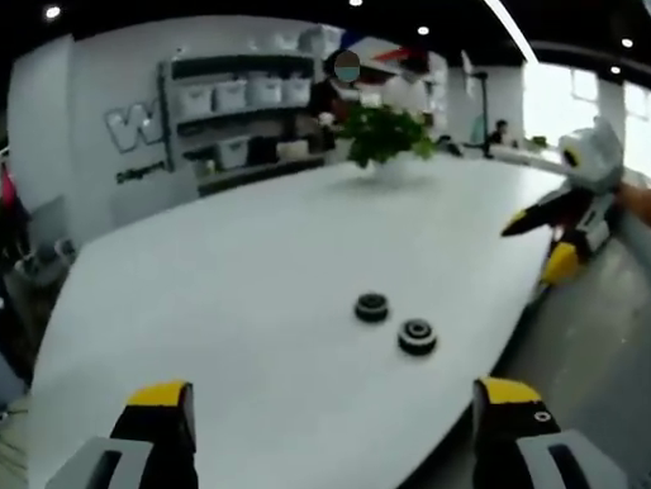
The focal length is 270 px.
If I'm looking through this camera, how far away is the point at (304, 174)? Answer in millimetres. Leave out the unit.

1311

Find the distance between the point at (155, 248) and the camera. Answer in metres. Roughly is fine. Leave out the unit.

0.62

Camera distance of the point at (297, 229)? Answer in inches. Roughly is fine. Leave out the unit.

24

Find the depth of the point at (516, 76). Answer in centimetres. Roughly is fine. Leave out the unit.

340

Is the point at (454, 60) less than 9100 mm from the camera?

yes

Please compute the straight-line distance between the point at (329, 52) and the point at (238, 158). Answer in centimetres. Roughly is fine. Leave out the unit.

151

